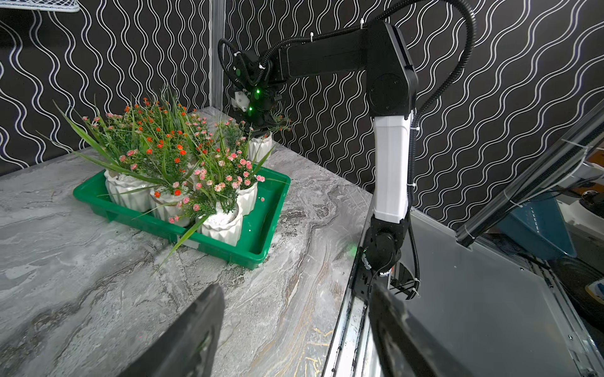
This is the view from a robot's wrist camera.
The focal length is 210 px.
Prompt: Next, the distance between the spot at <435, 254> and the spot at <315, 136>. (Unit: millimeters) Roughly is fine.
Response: 512

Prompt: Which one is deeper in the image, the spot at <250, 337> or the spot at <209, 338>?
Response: spot at <250, 337>

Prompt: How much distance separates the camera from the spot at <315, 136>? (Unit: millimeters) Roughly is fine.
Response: 787

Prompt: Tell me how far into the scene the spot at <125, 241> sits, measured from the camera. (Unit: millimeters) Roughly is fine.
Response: 403

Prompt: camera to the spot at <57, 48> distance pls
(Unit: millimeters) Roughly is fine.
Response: 456

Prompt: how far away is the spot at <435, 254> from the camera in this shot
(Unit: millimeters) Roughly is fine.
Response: 594

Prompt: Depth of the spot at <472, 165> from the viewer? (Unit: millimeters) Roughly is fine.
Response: 585

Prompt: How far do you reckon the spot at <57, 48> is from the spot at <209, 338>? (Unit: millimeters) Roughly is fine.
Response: 693

